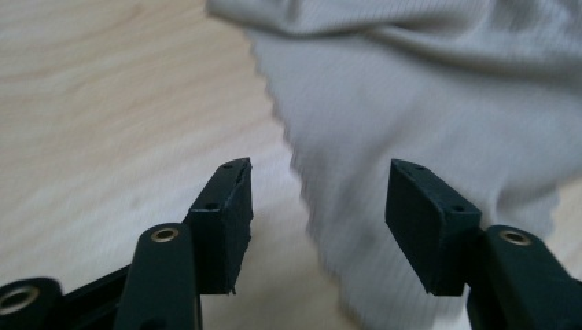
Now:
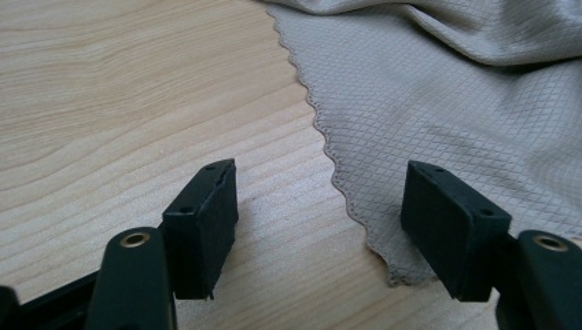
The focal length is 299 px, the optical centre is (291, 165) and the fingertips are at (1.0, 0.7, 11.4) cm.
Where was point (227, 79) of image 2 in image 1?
[200, 114]
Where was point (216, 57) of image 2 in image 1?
[189, 88]
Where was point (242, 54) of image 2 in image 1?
[216, 84]
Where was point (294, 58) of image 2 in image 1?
[271, 87]
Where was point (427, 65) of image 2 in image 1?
[410, 92]
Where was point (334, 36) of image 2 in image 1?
[314, 61]
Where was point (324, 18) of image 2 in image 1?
[305, 41]
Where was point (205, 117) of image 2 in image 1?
[178, 158]
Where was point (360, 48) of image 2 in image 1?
[341, 75]
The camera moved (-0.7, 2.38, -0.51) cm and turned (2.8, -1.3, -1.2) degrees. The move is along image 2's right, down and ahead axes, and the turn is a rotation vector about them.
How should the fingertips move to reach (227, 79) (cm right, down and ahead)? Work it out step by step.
Match in image 1: (200, 114)
Lens distortion: small
Without the rotation = (200, 114) rotated by (-2.8, 1.3, 1.2) degrees = (209, 127)
Disparity in y = 127 - 79 = 48 px
Pixels from centre = 127 - 165 = -38 px
Depth = (focal length × move down - pixels from centre × move ahead) / disparity = (299 × 2.38 - (-38) × (-0.51)) / 48 = (711.62 - 19.38) / 48 = 692.24 / 48 = 14.4 cm
Right of the camera = (x - centre x) × depth / focal length = (227 - 291) × 14.4 / 299 = -3.1 cm
Down from the camera = (y - centre y) × depth / focal length = (79 - 165) × 14.4 / 299 = -4.1 cm
Offset = (right, down, depth) - fingertips = (-3.1, -4.1, 14.4) - (1.0, 0.7, 11.4) = (-4.1, -4.8, 3.0) cm
Between the fingers? no
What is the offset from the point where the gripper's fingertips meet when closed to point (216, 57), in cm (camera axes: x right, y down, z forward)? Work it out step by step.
Match in image 1: (189, 88)
Lens distortion: small
Without the rotation = (189, 88) rotated by (-2.8, 1.3, 1.2) degrees = (199, 102)
Disparity in y = 102 - 57 = 45 px
Pixels from centre = 102 - 165 = -63 px
Depth = (focal length × move down - pixels from centre × move ahead) / disparity = (299 × 2.38 - (-63) × (-0.51)) / 45 = (711.62 - 32.13) / 45 = 679.49 / 45 = 15.1 cm
Right of the camera = (x - centre x) × depth / focal length = (216 - 291) × 15.1 / 299 = -3.8 cm
Down from the camera = (y - centre y) × depth / focal length = (57 - 165) × 15.1 / 299 = -5.5 cm
Offset = (right, down, depth) - fingertips = (-3.8, -5.5, 15.1) - (1.0, 0.7, 11.4) = (-4.8, -6.2, 3.7) cm
Between the fingers? no
